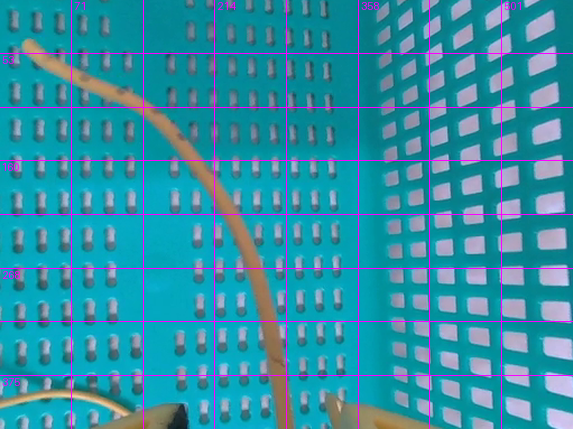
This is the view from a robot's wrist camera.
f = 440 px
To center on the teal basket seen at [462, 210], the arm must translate right.
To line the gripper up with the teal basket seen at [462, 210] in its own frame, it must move 1.9cm up.
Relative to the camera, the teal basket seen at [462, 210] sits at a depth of 15.8cm.
